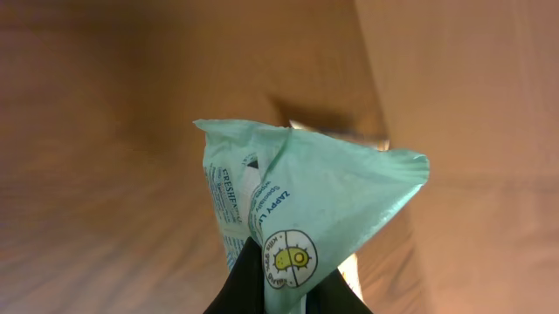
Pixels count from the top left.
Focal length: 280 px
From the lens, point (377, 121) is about 0.406 m away.
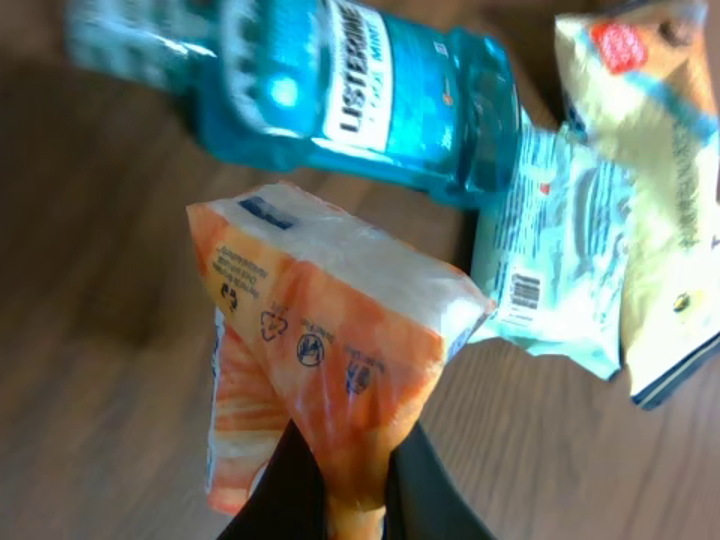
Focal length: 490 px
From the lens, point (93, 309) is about 0.159 m away.
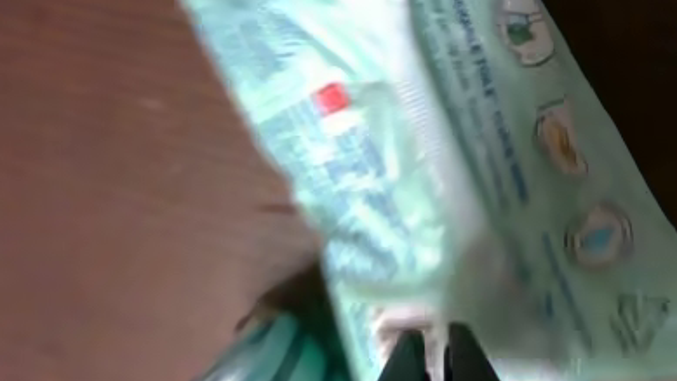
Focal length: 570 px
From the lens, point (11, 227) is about 0.179 m away.
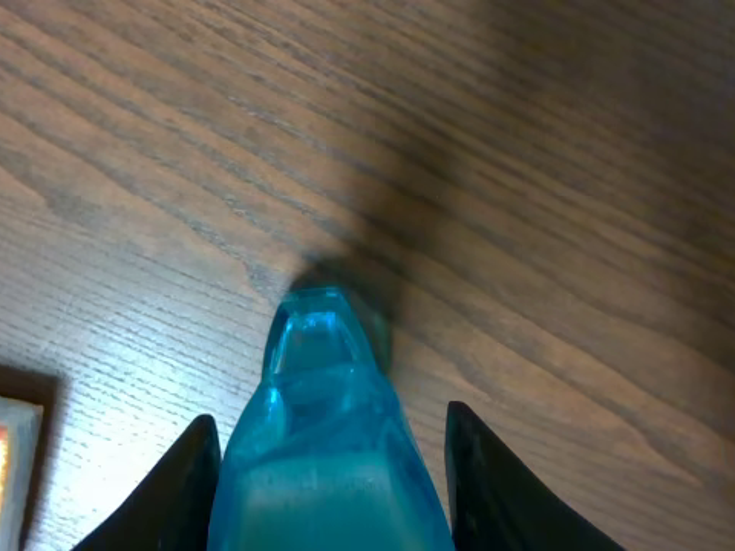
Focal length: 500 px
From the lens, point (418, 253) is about 0.194 m away.
